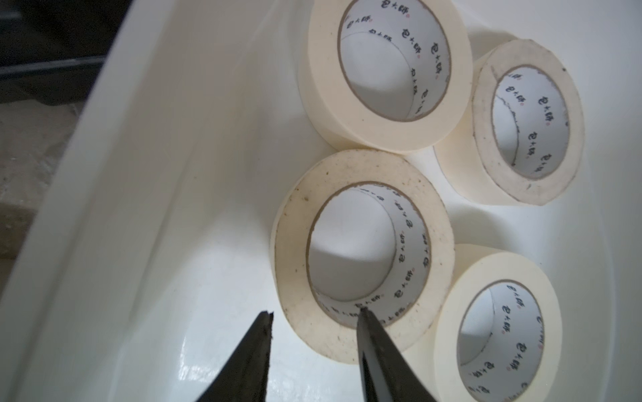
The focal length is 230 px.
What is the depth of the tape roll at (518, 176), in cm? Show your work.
Actual span: about 12.1 cm
Opposite edges: (484, 203), (555, 56)
Span in the image = sqrt((555 - 484)^2 + (203 - 56)^2) = 163 px
Depth = focal length * actual span / span in the image = 230 * 12.1 / 163 = 17.1 cm
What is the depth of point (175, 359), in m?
0.135
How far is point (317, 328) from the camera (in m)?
0.123
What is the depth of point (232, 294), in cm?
14.6
